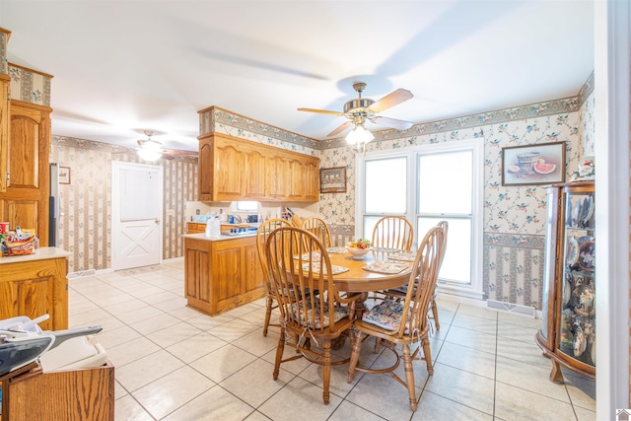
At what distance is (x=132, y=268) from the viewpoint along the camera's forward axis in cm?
508

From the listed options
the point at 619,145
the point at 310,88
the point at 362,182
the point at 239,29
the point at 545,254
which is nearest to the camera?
the point at 619,145

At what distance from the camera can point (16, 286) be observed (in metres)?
1.83

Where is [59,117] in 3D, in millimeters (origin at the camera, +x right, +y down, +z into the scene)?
(-3415, -1237, 3441)

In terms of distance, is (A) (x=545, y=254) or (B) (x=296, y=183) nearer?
(A) (x=545, y=254)

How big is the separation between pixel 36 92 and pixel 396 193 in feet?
13.9

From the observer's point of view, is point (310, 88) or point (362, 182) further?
point (362, 182)

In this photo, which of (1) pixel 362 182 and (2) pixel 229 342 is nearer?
(2) pixel 229 342

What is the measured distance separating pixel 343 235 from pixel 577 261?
3017 mm

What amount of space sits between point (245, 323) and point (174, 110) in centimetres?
274

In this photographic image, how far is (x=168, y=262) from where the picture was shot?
18.4ft

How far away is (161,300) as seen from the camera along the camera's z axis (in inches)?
135

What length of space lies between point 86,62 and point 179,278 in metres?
3.38

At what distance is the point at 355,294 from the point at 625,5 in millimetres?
1959

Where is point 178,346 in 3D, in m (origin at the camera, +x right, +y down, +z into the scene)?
(-1.23, 1.22, 2.31)

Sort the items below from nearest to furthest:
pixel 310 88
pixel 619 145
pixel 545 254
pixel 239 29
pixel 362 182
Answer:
pixel 619 145, pixel 239 29, pixel 545 254, pixel 310 88, pixel 362 182

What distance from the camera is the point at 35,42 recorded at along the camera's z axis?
1915 millimetres

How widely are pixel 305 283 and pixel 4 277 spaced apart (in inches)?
82.0

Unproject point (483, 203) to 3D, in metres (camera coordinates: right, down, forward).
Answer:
(2.16, -0.09, 3.31)

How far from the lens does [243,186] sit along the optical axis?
11.7 ft

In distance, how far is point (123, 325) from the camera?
2.70 m

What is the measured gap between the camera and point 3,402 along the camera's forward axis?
0.62 metres

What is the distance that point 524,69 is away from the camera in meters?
2.26
